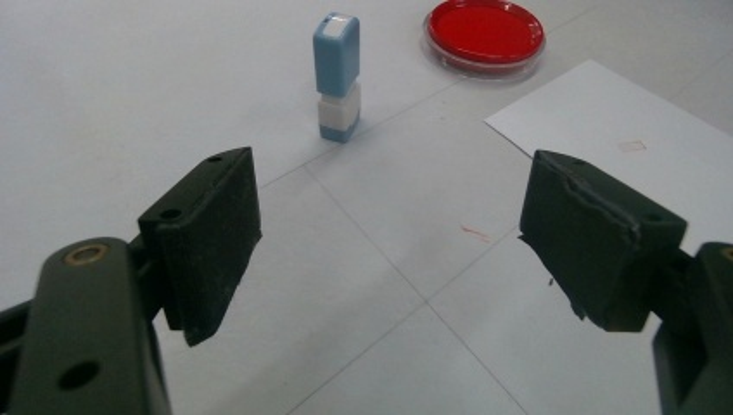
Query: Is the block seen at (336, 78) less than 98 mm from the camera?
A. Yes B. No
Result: B
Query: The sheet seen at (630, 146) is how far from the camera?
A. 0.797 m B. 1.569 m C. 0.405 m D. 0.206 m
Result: D
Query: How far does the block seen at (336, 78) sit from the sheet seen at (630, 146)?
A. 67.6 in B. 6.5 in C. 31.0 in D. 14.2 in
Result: B
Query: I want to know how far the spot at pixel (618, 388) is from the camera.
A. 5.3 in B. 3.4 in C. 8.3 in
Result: A
